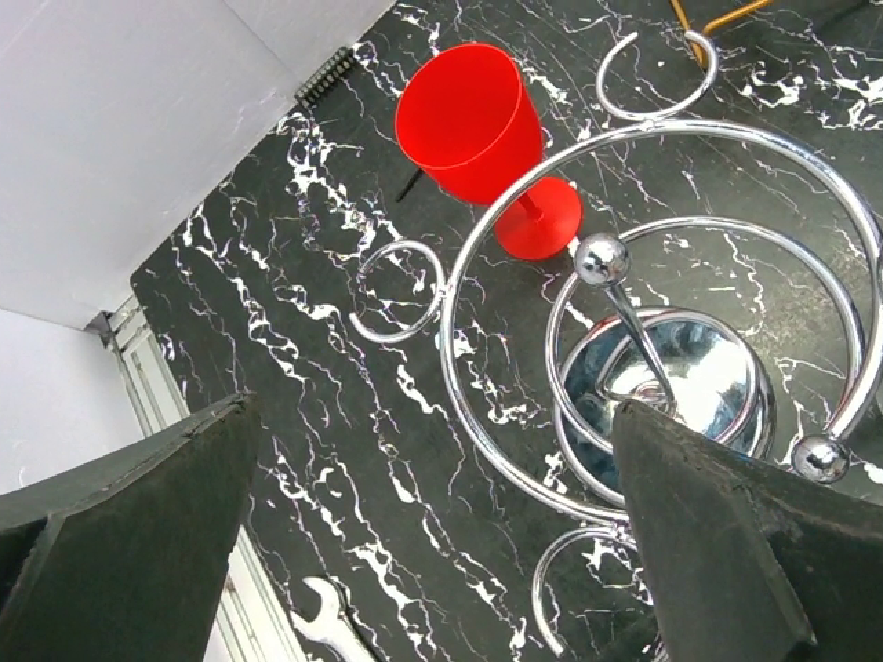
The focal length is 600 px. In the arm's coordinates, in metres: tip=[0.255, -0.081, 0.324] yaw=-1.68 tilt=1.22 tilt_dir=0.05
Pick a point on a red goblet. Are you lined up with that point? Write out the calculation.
Red goblet: pixel (468, 120)
Spot straight below the gripper: (612, 484)
Error right in the image ≈ -0.058 m
Error up in the image ≈ 0.233 m
Image right, in the arm's axes = (cos(yaw), sin(yaw)) = (cos(-1.68), sin(-1.68)) = (-0.109, -0.994)
Image up, in the arm's axes = (-sin(yaw), cos(yaw)) = (0.994, -0.109)
Move = error right · image right + error up · image up = -0.058 · (-0.109, -0.994) + 0.233 · (0.994, -0.109) = (0.238, 0.032) m
Goal = tip + move = (0.255, -0.081) + (0.238, 0.032) = (0.493, -0.049) m
Distance to move = √(0.238² + 0.032²) = 0.240 m
Lined up (within 0.02 m)? 0.240 ≥ 0.02, so no
